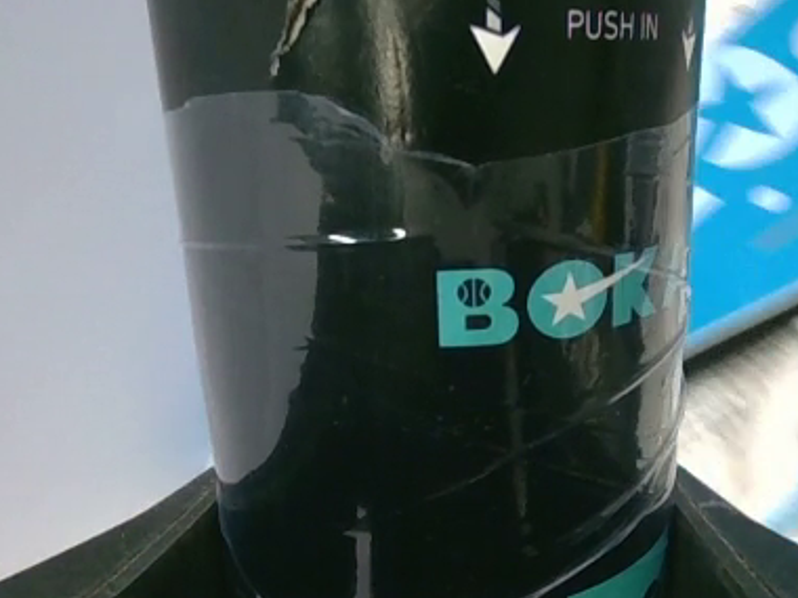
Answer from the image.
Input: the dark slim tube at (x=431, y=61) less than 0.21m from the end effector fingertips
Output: Yes
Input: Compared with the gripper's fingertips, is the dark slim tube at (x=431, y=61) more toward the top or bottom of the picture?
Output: Top
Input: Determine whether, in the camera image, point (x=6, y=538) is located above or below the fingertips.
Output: Below
